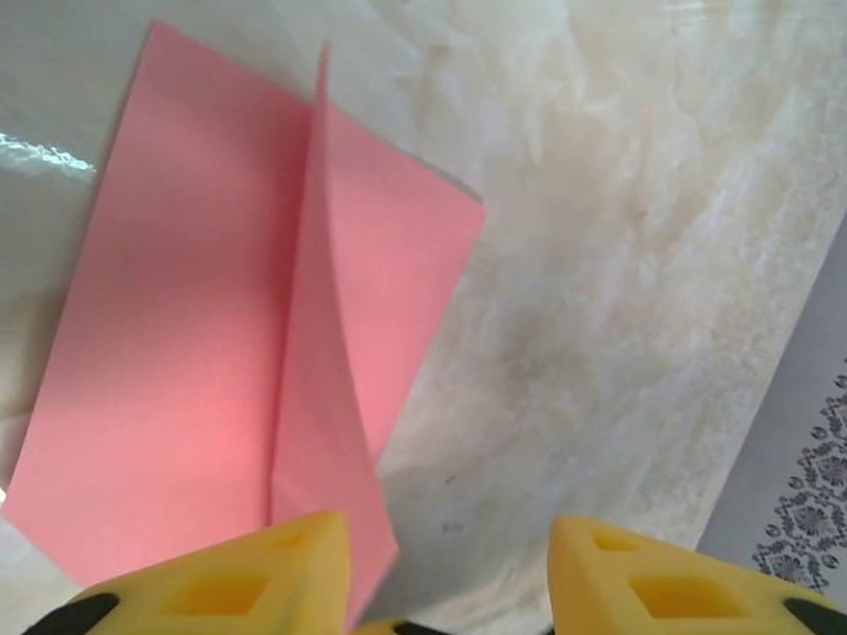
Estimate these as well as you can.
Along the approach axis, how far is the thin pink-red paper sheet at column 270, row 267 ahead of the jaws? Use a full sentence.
Along the gripper's pointing direction, the thin pink-red paper sheet at column 270, row 267 lies ahead of the fingertips by 5.4 cm.
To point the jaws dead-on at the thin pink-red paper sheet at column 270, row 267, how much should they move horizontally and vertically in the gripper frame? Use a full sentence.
The alignment correction needed for the thin pink-red paper sheet at column 270, row 267 in the tool frame is 4.2 cm to the left and 2.9 cm up.
